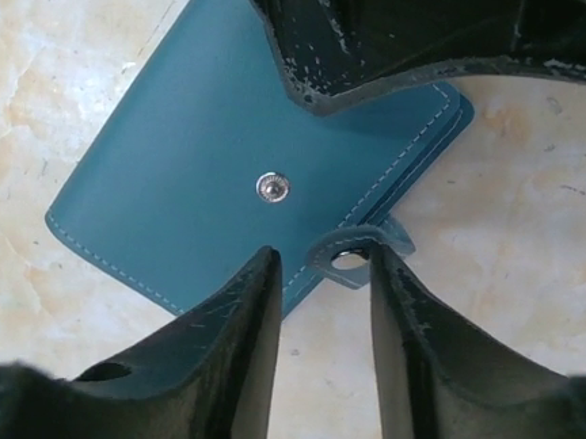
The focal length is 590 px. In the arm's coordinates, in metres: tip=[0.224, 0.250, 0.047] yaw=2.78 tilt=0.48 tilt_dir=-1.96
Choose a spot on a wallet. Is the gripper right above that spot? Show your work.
Wallet: pixel (219, 174)
Going straight down, the gripper lands at: (325, 220)
Offset right in the image ≈ -0.029 m
Offset up in the image ≈ 0.015 m
Image right, in the arm's axes = (cos(yaw), sin(yaw)) = (cos(2.78), sin(2.78)) = (-0.935, 0.354)
Image up, in the arm's axes = (-sin(yaw), cos(yaw)) = (-0.354, -0.935)
Move = offset right * image right + offset up * image up = -0.029 * (-0.935, 0.354) + 0.015 * (-0.354, -0.935) = (0.022, -0.024) m
New position = tip + move = (0.224, 0.250) + (0.022, -0.024) = (0.246, 0.226) m
Length of the move = sqrt(0.022^2 + (-0.024)^2) = 0.033 m
Lined up (within 0.02 m)? 0.033 >= 0.02, so no
